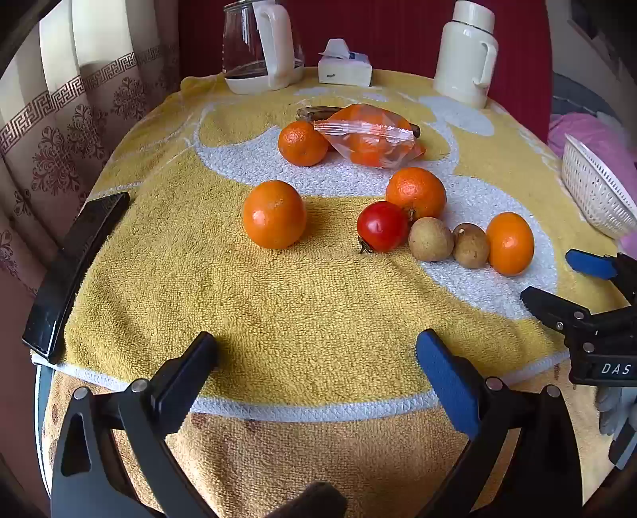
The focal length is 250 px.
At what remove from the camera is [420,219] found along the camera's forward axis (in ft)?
0.424

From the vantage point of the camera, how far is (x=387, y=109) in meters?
0.267

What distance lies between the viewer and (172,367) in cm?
7.4

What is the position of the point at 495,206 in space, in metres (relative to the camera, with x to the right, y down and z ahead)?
(0.155, -0.049, 0.167)

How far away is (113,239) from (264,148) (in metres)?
0.160

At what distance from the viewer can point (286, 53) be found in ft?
0.842

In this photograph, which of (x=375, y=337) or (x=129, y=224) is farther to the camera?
(x=129, y=224)

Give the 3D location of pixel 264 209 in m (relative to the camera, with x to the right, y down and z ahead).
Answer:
(-0.026, -0.028, 0.123)

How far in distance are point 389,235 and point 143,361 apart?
0.484 feet

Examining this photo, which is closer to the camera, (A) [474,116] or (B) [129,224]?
(B) [129,224]

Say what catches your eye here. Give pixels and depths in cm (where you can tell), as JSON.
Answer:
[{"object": "red tomato", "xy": [382, 226], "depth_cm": 12.7}, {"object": "yellow towel", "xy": [279, 302], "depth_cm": 12.0}, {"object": "dark overripe banana", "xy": [315, 113]}]

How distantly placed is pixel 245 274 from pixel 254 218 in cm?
3.1

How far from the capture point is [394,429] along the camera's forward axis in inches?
3.32

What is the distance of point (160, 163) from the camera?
0.692 feet

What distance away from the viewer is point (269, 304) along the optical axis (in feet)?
0.393

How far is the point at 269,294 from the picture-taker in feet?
0.404

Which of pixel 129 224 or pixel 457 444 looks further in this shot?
pixel 129 224

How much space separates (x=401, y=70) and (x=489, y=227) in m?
0.934
